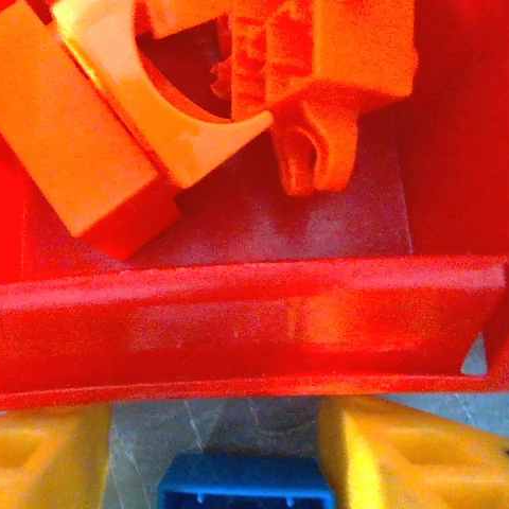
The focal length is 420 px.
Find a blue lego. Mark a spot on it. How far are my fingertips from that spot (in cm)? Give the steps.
Where the fingertips would meet: pixel (215, 407), depth ≈ 9.3 cm
Blue lego: pixel (245, 492), depth ≈ 7.6 cm
Forward = object depth − fingertip depth = 7.6 − 9.3 = -1.7 cm
Right of the fingertips ≈ 0.5 cm
Down from the fingertips ≈ 1.0 cm
Total distance = √(forward² + right² + down²) = √((-1.7)² + 0.5² + 1.0²) = 2.0 cm
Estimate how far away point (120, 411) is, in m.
0.10
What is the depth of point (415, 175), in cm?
9.5
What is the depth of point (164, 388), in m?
0.07
